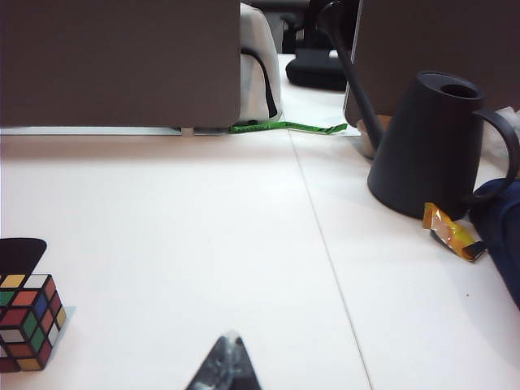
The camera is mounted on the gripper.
Distance from the fingertips to the cube: twenty-eight centimetres.
